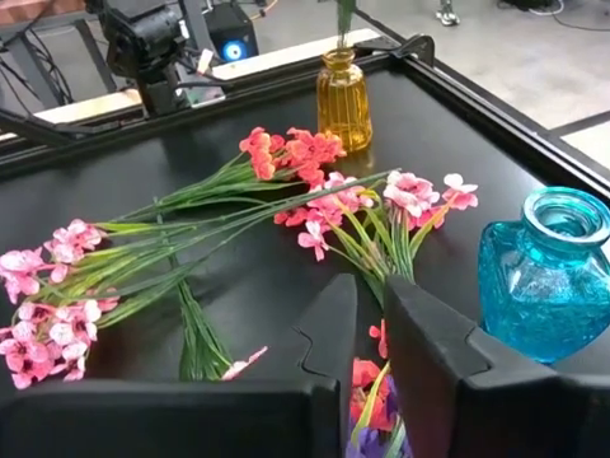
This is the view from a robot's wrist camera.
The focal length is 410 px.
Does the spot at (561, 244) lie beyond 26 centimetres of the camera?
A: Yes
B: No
B

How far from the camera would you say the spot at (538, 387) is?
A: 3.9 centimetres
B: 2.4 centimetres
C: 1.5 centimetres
A

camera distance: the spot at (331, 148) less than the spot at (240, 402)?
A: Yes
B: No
B

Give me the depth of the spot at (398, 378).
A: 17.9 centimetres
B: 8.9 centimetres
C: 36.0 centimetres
B

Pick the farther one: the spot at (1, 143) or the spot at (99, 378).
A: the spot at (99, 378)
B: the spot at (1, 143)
B

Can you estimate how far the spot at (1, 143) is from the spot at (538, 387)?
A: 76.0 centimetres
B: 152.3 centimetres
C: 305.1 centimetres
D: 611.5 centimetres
A

